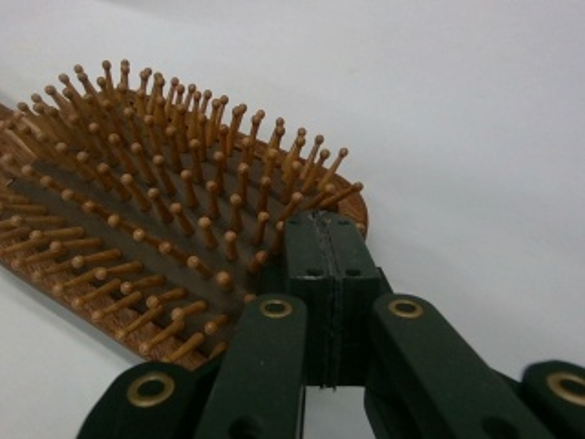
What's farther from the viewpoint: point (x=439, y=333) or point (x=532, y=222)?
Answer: point (x=532, y=222)
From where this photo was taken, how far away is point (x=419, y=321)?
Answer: 67 mm
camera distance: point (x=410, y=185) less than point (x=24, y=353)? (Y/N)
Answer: N
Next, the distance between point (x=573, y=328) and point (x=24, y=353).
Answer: 171 mm
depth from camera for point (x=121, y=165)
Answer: 122 mm
